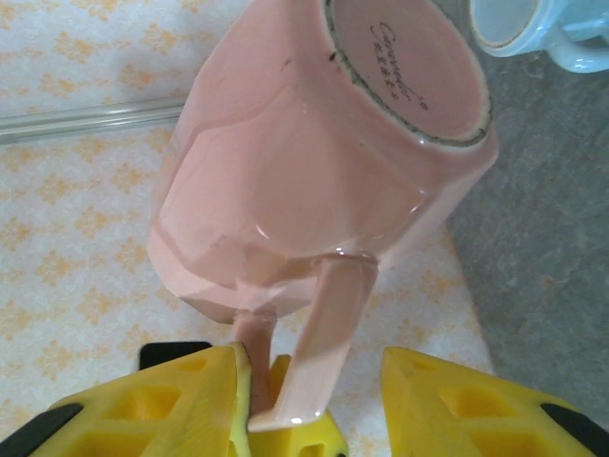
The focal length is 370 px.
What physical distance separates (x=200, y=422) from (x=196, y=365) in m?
0.017

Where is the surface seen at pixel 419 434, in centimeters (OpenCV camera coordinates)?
(2.0, 3.7, 6.6)

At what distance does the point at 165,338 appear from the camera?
1.903ft

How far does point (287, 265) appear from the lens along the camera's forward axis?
3.74 inches

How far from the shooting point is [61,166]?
0.650m

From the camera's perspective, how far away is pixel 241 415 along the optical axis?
11.0cm

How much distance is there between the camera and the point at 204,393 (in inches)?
2.68

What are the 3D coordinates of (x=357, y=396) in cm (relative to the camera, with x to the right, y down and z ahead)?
(7.6, 26.7, 57.7)

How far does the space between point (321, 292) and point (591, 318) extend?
1.304ft

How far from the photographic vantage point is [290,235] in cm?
8.8

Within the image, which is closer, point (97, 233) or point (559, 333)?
point (559, 333)

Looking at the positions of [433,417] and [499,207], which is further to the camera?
[499,207]

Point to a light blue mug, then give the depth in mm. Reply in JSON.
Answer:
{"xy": [533, 29], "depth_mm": 273}

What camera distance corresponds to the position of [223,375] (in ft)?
0.262

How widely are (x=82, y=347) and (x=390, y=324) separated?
487 millimetres

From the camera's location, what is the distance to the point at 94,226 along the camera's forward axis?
0.625 metres
